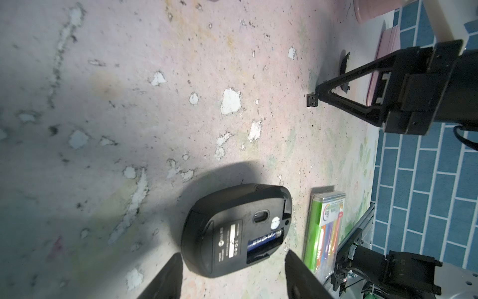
the blue battery seen at (253,244) lateral side vs the fingertips: Right.
the blue battery seen at (253,244) depth along approach from the fingertips: 2.1 cm.
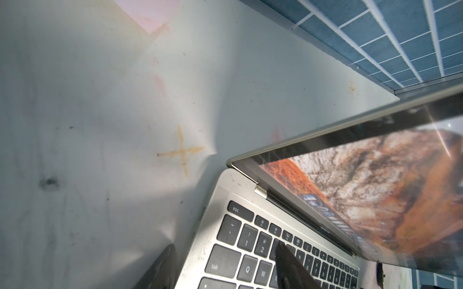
the laptop seen at (352,192) lateral side vs the fingertips: Right.
the laptop seen at (352,192) depth along approach from the fingertips: 1.8 cm.
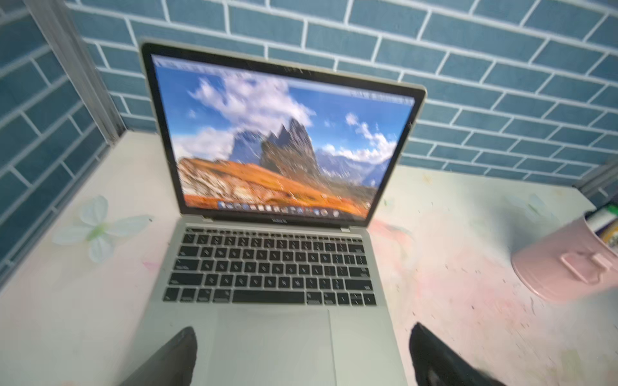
the pink pen cup seen at (557,256) lateral side vs the fingertips: Right.
the laptop seen at (284,138) depth along approach from the fingertips: 21.4 cm.
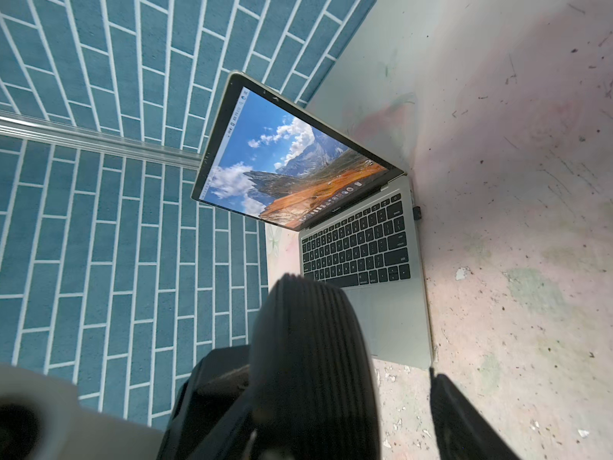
the laptop seen at (285,171) lateral side vs the fingertips: Left.
the laptop seen at (285,171) depth along approach from the fingertips: 27.2 cm.
